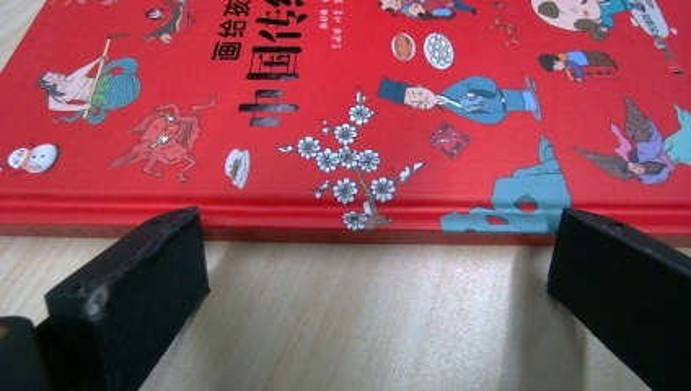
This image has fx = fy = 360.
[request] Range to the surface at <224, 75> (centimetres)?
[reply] 10.8 cm
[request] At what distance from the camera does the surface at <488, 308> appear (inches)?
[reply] 3.7 in
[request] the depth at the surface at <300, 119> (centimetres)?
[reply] 10.0 cm
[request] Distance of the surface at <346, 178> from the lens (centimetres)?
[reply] 9.2 cm
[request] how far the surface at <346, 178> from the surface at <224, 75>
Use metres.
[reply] 0.052 m
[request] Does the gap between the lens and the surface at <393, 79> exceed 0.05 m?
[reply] Yes
